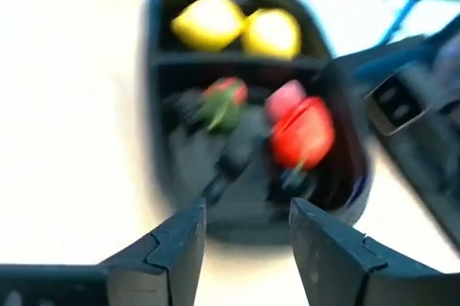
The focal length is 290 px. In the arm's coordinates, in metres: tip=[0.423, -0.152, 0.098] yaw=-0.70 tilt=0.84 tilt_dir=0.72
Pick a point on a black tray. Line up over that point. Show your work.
Black tray: at (189, 168)
Spot straight below the gripper: (220, 246)
Error right in the picture ~ -0.020 m
Error up in the picture ~ 0.066 m
Picture right, in the arm's axes = (cos(yaw), sin(yaw)) = (cos(-0.70), sin(-0.70)) = (0.765, -0.644)
Picture up, in the arm's axes = (-sin(yaw), cos(yaw)) = (0.644, 0.765)
Move = error right * picture right + error up * picture up = -0.020 * (0.765, -0.644) + 0.066 * (0.644, 0.765) = (0.027, 0.063) m
Target = tip + move = (0.423, -0.152) + (0.027, 0.063) = (0.450, -0.089) m
Distance to move = sqrt(0.027**2 + 0.063**2) = 0.069 m
Lined up before moving (within 0.02 m)? 0.069 >= 0.02, so no
